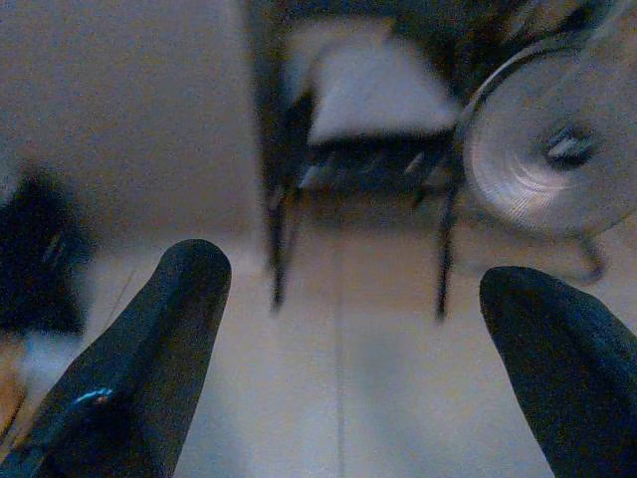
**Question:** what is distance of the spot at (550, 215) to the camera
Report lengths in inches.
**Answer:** 34.8 inches

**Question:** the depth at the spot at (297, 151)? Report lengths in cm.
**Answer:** 79.9 centimeters

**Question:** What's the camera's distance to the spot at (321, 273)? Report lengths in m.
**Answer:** 0.937 meters

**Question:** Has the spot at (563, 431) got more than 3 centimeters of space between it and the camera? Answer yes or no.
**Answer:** yes

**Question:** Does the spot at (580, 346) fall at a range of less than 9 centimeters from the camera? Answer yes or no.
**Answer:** yes

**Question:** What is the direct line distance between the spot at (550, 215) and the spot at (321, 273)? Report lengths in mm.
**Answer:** 523 millimeters

